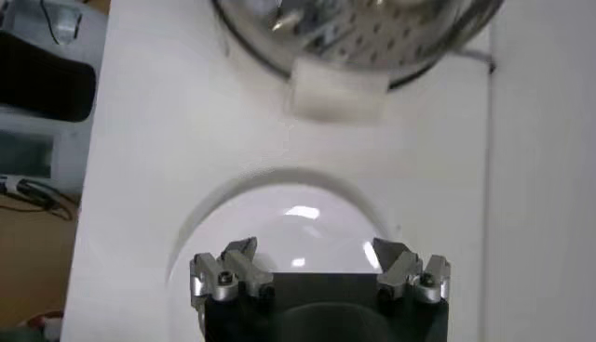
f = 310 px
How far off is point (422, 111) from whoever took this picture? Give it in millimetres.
458
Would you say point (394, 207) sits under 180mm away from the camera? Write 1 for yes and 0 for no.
0
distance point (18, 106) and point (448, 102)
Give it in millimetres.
961
